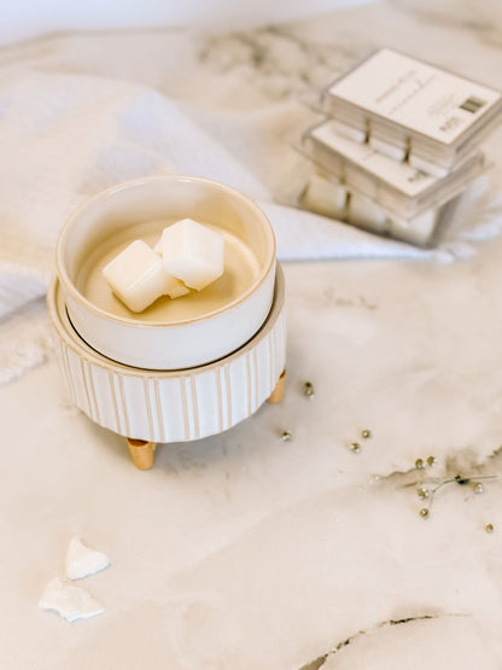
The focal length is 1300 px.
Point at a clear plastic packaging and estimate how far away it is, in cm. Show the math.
Pixel: (384, 172)
Edges: (297, 147), (461, 191)
Span in pixels = sqrt((461 - 297)^2 + (191 - 147)^2) = 170 px
Physical span: about 10.6 cm
Depth = focal length * physical span / span in pixels = 1300 * 10.6 / 170 = 81.1 cm
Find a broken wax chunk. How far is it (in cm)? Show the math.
Pixel: (140, 277)
Edges: (110, 261), (181, 293)
Span in pixels = sqrt((181 - 110)^2 + (293 - 261)^2) = 78 px
Physical span: about 4.0 cm
Depth = focal length * physical span / span in pixels = 1300 * 4.0 / 78 = 66.7 cm
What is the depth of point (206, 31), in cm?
102.1
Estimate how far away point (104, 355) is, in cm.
65.6
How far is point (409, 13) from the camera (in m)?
1.05
